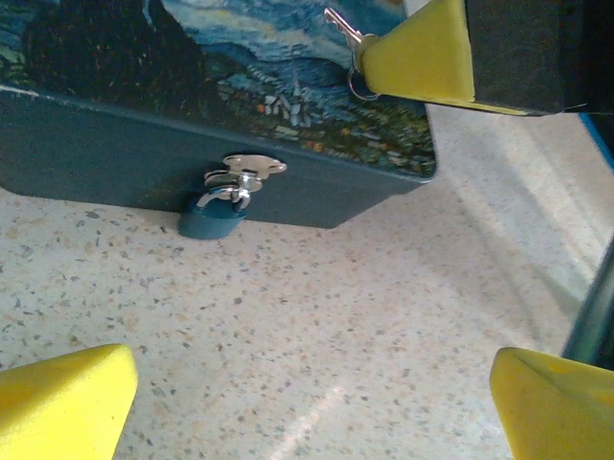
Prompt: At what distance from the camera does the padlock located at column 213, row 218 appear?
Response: Around 0.157 meters.

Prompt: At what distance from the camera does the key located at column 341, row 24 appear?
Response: Around 0.158 meters.

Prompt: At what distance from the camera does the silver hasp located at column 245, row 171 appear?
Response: Around 0.135 meters.

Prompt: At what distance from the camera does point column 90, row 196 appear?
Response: Around 0.153 meters.

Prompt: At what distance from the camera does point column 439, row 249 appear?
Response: Around 0.268 meters.

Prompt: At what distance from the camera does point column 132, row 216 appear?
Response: Around 0.167 meters.

